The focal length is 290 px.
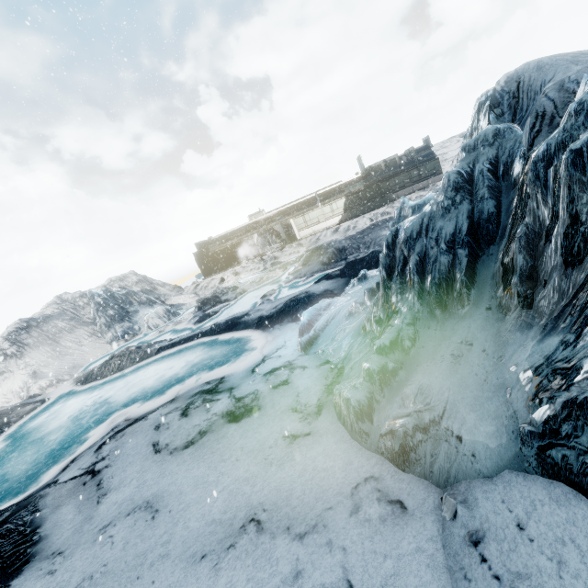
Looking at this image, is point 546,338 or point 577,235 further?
point 546,338

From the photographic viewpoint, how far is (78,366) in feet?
74.0

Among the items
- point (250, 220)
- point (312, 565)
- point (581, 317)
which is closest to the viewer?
point (581, 317)

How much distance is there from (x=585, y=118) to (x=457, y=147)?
2183 inches

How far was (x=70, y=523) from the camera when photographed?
668cm

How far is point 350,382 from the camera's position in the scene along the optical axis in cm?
673

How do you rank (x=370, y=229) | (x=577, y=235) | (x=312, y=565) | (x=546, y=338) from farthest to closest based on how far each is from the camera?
(x=370, y=229) → (x=312, y=565) → (x=546, y=338) → (x=577, y=235)

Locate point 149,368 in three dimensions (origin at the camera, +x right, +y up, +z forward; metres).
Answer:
(-8.05, -4.17, 16.36)

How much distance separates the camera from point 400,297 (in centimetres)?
602

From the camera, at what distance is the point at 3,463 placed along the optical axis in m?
12.2

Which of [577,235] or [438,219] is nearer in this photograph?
[577,235]

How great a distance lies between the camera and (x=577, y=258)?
3.36m

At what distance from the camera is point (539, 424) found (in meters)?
3.20

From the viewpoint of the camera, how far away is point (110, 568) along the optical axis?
16.4 feet

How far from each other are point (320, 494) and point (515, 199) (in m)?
5.74

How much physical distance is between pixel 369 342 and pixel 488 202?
3.87 m

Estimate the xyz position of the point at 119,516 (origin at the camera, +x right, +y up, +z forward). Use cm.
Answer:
(-361, -462, 610)

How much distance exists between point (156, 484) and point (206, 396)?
9.26ft

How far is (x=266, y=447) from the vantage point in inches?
248

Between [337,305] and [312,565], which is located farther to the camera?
[337,305]

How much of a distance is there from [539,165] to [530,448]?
3.41m

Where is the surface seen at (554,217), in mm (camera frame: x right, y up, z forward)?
(3179, 936, 3588)

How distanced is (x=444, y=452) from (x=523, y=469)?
0.95 meters
